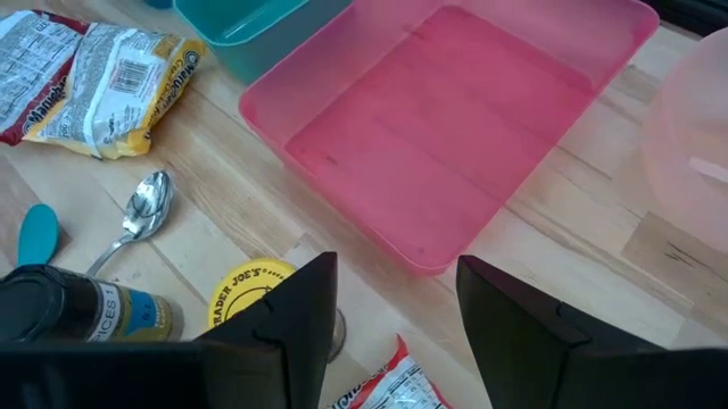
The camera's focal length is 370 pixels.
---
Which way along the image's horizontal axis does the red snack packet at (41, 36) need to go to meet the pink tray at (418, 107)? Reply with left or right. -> Right
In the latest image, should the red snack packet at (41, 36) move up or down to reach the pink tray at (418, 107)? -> Down
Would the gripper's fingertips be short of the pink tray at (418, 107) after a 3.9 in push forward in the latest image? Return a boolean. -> True
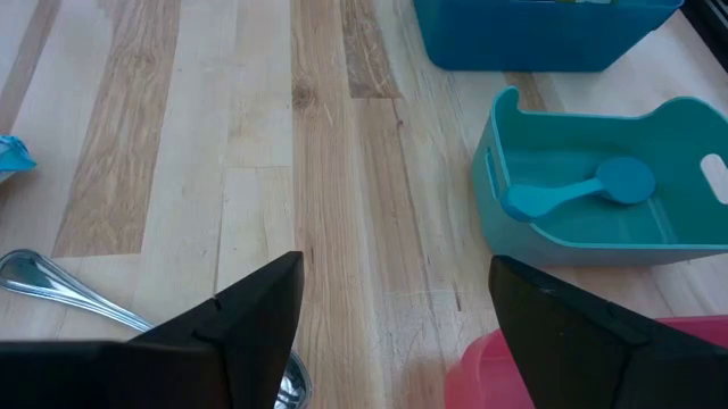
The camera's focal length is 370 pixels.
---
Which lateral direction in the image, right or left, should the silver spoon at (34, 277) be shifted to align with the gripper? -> Right
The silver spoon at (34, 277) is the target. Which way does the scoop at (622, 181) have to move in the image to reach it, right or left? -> Left
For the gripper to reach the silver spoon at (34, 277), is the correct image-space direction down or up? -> Down
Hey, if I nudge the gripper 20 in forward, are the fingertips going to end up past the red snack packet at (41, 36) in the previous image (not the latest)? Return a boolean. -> True
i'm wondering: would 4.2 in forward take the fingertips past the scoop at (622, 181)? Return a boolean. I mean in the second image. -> False
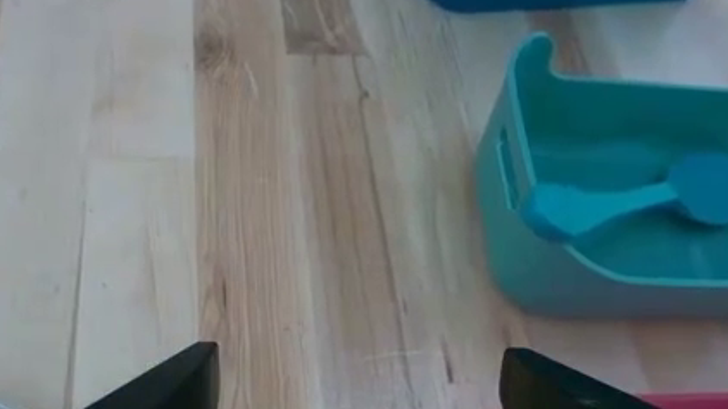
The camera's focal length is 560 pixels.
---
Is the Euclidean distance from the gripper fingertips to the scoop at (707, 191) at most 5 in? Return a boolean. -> False
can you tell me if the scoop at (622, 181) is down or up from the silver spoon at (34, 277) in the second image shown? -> Up
